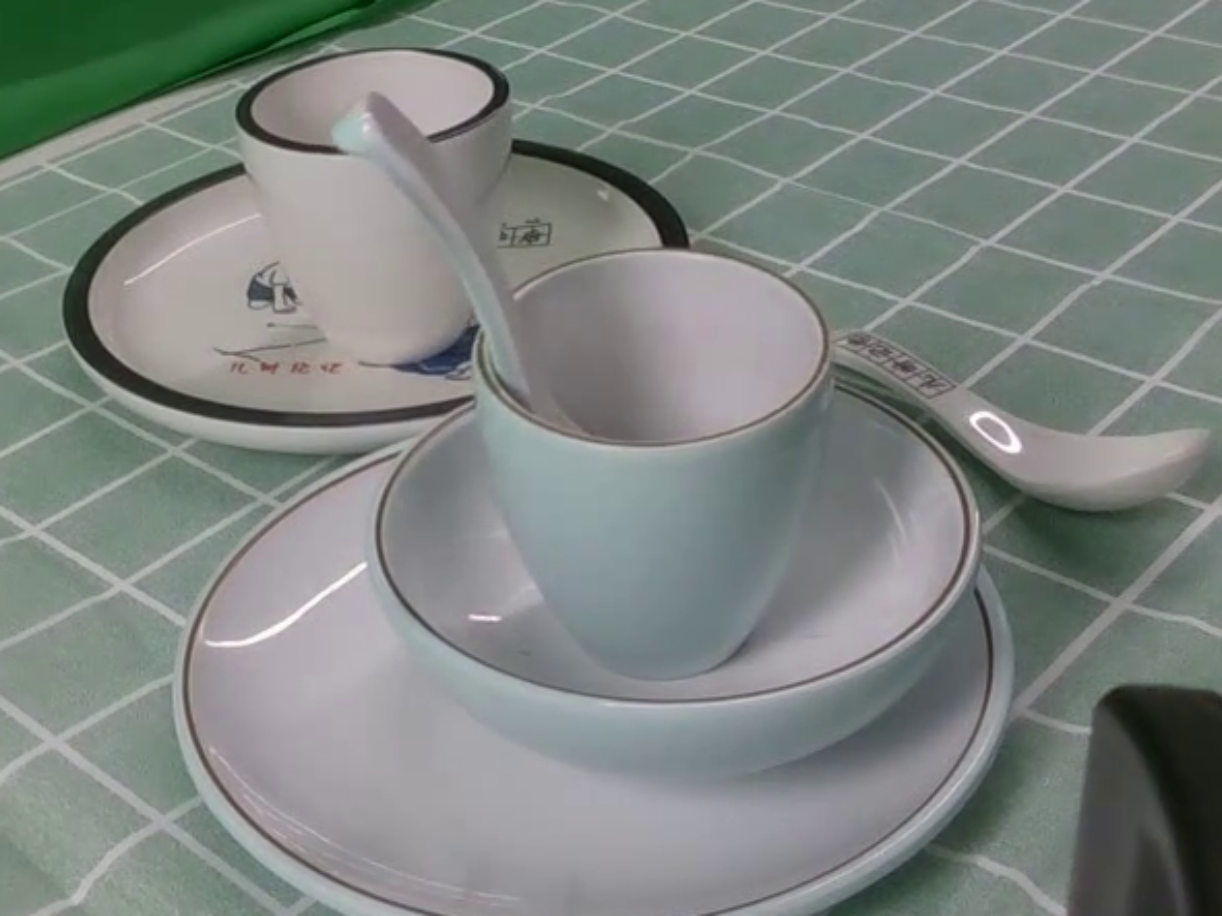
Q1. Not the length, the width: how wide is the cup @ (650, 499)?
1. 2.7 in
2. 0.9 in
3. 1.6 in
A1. 1.

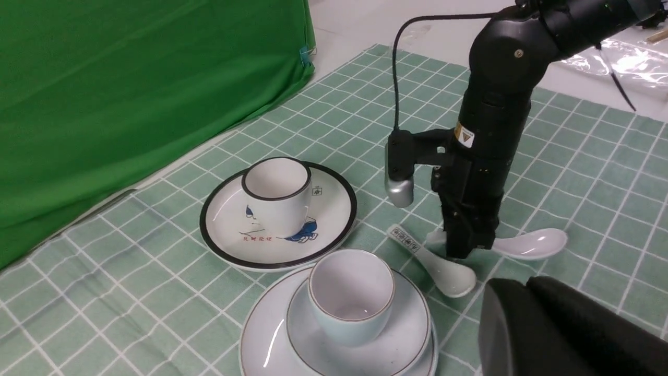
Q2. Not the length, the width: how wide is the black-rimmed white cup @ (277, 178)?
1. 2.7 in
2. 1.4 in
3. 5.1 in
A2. 1.

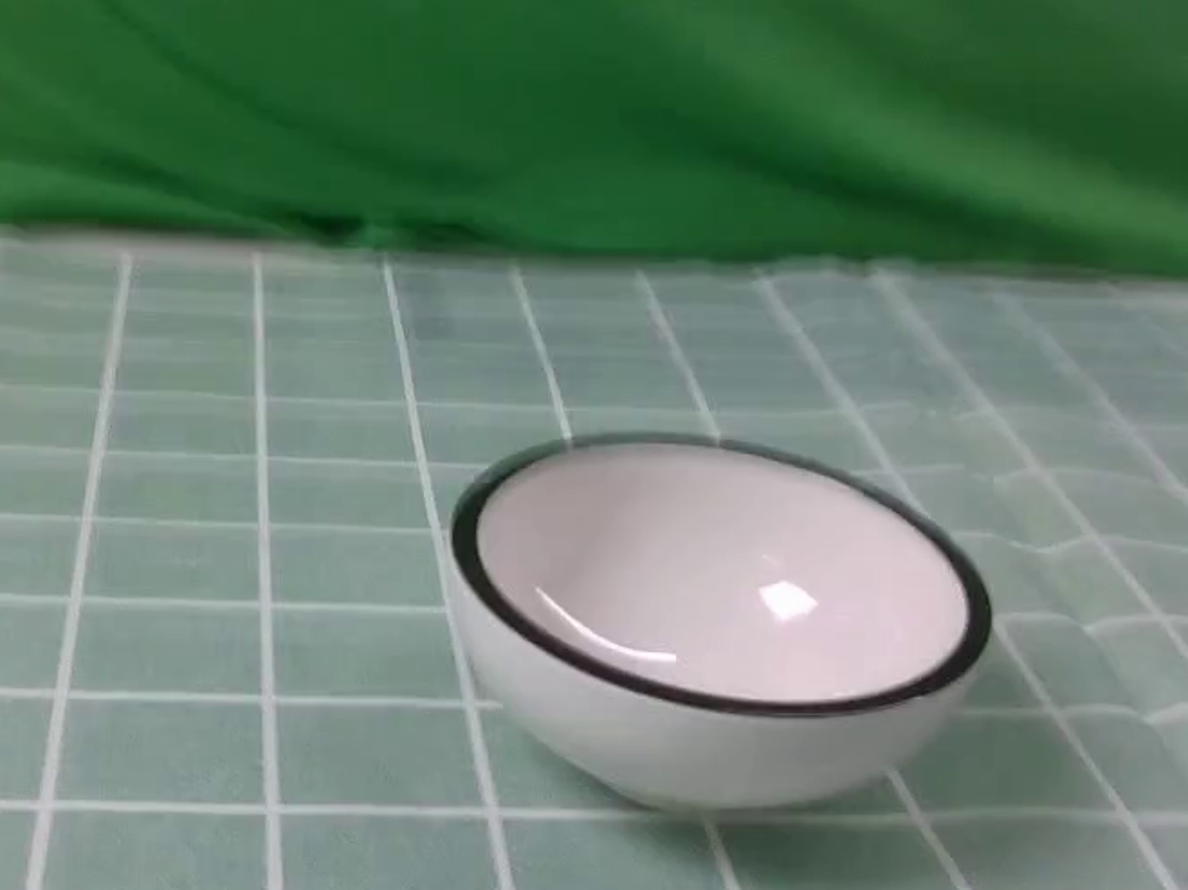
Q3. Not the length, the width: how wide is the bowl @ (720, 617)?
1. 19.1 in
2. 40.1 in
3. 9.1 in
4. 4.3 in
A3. 4.

